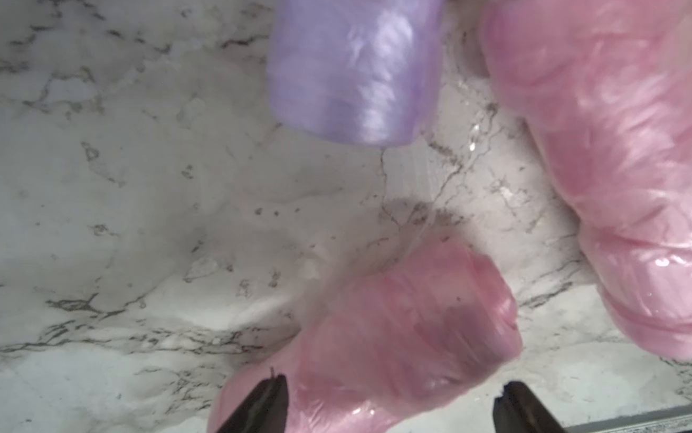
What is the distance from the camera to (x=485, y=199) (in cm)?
10.3

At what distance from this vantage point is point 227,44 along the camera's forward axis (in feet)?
0.299

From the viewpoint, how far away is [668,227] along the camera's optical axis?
7.0cm

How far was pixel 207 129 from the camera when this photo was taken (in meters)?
0.100

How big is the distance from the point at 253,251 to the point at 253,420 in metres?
0.046

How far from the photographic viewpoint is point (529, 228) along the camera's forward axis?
0.345 ft

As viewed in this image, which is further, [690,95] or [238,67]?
[238,67]

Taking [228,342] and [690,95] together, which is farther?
[228,342]

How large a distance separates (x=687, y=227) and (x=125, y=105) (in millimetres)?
138

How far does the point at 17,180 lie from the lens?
11.1 cm

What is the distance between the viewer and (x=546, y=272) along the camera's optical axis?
111mm

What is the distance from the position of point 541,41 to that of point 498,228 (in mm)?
56

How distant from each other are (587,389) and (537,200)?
3.21 inches

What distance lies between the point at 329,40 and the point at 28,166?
0.322 ft

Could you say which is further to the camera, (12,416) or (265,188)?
(12,416)

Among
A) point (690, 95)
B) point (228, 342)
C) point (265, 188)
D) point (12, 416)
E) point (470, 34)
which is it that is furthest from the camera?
point (12, 416)

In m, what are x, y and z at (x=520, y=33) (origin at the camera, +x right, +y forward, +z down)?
(0.035, 0.066, -0.035)

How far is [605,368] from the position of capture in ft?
0.415

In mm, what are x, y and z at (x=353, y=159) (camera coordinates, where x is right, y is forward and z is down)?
(3, 101, -15)

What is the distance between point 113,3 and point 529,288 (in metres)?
0.139

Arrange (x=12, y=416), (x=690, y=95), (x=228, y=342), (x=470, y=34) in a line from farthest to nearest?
1. (x=12, y=416)
2. (x=228, y=342)
3. (x=470, y=34)
4. (x=690, y=95)

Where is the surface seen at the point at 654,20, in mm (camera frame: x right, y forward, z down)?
(56, 56, -33)

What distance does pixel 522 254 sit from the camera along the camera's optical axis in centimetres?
10.9
